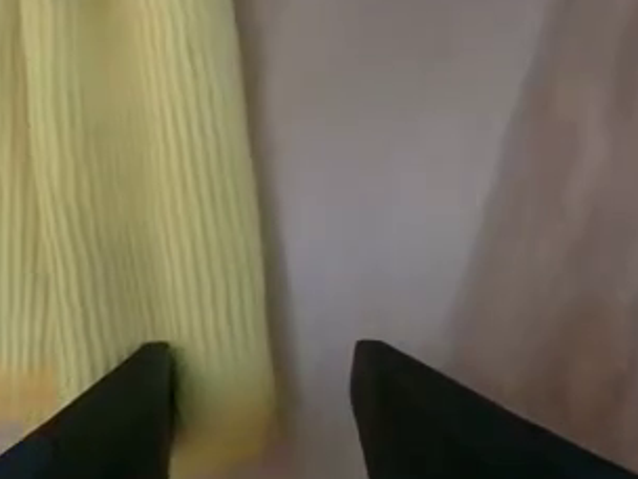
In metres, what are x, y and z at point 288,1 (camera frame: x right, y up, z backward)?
(-0.006, 0.043, -0.126)

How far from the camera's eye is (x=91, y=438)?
68 mm

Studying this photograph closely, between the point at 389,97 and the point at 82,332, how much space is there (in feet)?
0.214

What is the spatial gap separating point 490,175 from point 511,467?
60 mm

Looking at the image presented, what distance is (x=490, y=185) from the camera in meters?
0.118

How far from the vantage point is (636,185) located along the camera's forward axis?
0.379 feet

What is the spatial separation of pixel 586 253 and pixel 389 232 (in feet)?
0.099

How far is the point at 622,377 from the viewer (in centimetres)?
11.2

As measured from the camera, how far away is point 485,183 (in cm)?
11.8

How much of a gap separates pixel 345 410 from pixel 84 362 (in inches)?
1.72

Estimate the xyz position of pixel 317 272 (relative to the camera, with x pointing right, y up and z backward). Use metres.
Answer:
(-0.001, -0.006, -0.119)

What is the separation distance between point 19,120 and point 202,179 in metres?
0.039

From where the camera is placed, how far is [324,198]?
0.120 metres

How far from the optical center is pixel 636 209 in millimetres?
115

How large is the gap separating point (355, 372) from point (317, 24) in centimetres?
6.2

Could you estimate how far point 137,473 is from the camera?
7.2 cm

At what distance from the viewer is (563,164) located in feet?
0.384

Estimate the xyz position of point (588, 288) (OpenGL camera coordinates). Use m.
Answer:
(0.041, -0.008, -0.114)
